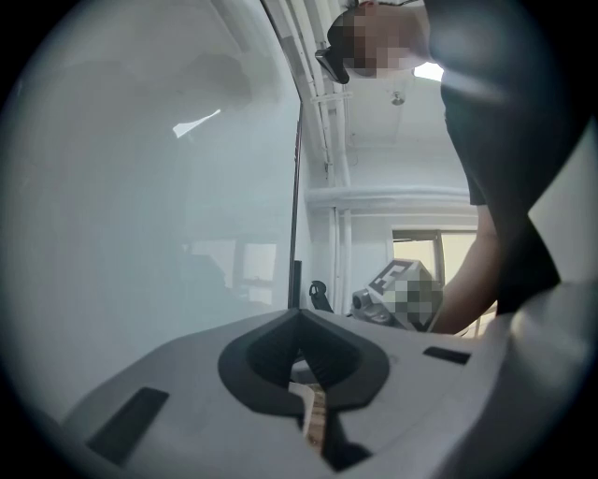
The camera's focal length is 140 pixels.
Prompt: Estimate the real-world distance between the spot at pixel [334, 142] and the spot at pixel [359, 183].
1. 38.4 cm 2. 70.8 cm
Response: 2

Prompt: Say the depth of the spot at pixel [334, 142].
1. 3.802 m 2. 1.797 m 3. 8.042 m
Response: 2

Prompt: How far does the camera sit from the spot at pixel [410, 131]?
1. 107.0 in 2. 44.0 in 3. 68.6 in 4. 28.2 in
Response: 3

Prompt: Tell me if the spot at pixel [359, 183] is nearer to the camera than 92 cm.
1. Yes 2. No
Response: 2

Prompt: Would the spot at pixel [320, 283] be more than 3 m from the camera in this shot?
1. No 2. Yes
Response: 1

